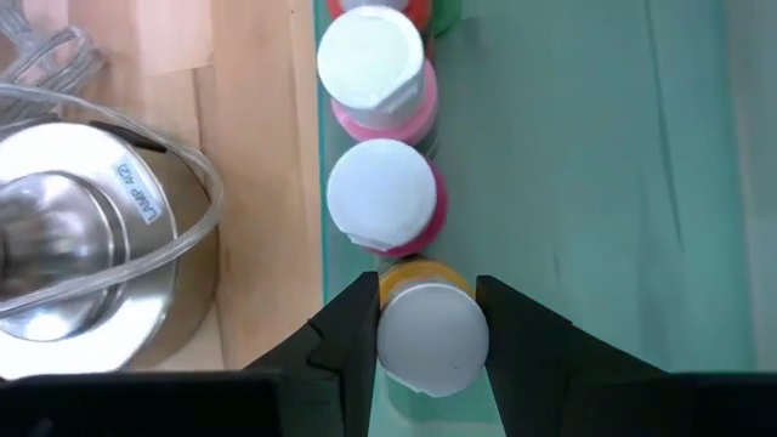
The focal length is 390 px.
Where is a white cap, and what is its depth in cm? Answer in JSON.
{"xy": [381, 187], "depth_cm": 9.4}
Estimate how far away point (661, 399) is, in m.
0.042
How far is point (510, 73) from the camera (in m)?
0.191
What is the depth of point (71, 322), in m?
0.165
